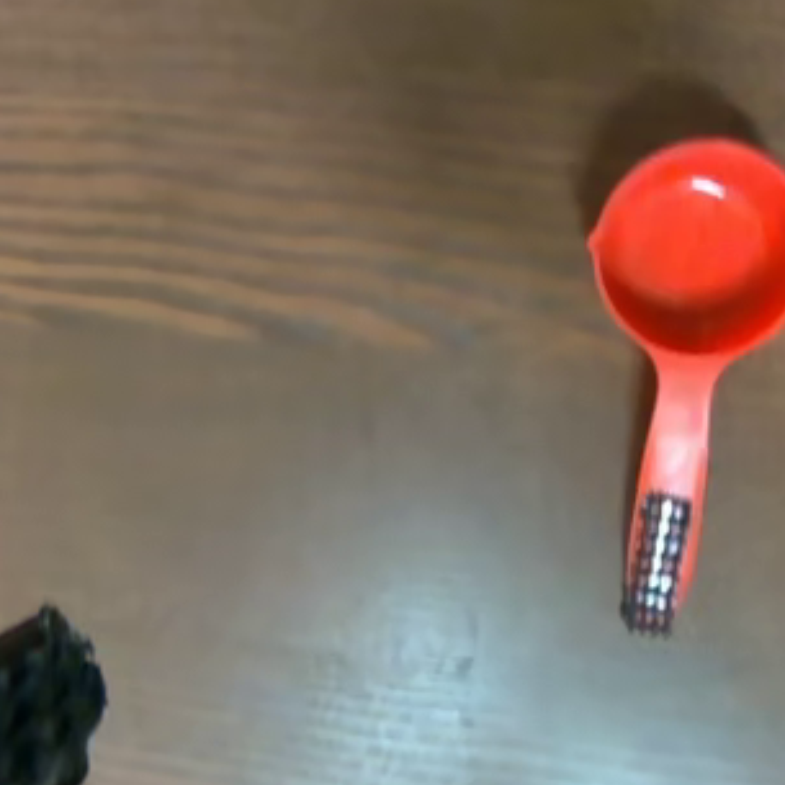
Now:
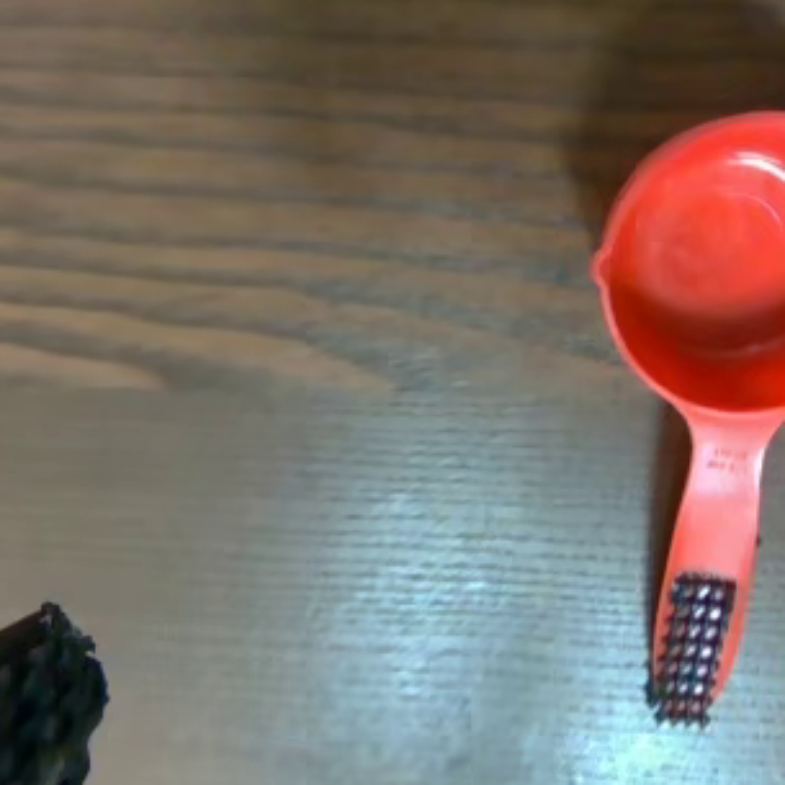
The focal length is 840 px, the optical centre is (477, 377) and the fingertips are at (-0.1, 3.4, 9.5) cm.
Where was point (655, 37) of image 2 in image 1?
[639, 106]
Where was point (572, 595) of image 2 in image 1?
[561, 519]
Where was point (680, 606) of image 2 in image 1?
[649, 523]
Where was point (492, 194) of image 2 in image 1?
[518, 209]
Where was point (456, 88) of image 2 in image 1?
[497, 133]
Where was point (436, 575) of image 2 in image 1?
[456, 498]
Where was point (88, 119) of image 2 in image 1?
[229, 140]
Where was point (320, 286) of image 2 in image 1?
[386, 268]
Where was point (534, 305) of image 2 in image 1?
[544, 289]
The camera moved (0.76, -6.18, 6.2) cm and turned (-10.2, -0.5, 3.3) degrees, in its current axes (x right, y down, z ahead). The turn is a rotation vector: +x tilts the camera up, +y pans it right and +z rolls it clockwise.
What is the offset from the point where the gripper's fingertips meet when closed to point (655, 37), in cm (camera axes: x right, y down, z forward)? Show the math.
Match in image 1: (639, 106)
Lens distortion: small
With the camera's turn undone = (639, 106) rotated by (10.2, 0.5, -3.3) degrees = (638, -82)
Parallax in y = -82 - 37 = -119 px
Pixels from centre = -82 - 377 = -459 px
Depth = (focal length · move down - pixels from centre · move ahead) / parallax = (840 · (-6.18) - (-459) · 6.2) / (-119) = (-5191.2 - (-2845.8)) / (-119) = -2345.4 / (-119) = 19.7 cm
Right of the camera = (x - centre x) · depth / focal length = (655 - 477) · 19.7 / 840 = 4.2 cm
Down from the camera = (y - centre y) · depth / focal length = (37 - 377) · 19.7 / 840 = -8.0 cm
From the fingertips = (right, down, depth) - fingertips = (4.2, -8.0, 19.7) - (-0.1, 3.4, 9.5) = (4.3, -11.4, 10.2) cm
Between the fingers? no
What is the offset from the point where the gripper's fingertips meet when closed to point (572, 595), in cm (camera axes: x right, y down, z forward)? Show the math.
Match in image 1: (561, 519)
Lens distortion: small
With the camera's turn undone = (561, 519) rotated by (10.2, 0.5, -3.3) degrees = (571, 363)
Parallax in y = 363 - 595 = -232 px
Pixels from centre = 363 - 377 = -14 px
Depth = (focal length · move down - pixels from centre · move ahead) / parallax = (840 · (-6.18) - (-14) · 6.2) / (-232) = (-5191.2 - (-86.8)) / (-232) = -5104.4 / (-232) = 22.0 cm
Right of the camera = (x - centre x) · depth / focal length = (572 - 477) · 22.0 / 840 = 2.5 cm
Down from the camera = (y - centre y) · depth / focal length = (595 - 377) · 22.0 / 840 = 5.7 cm
From the fingertips = (right, down, depth) - fingertips = (2.5, 5.7, 22.0) - (-0.1, 3.4, 9.5) = (2.6, 2.3, 12.5) cm
Between the fingers? no
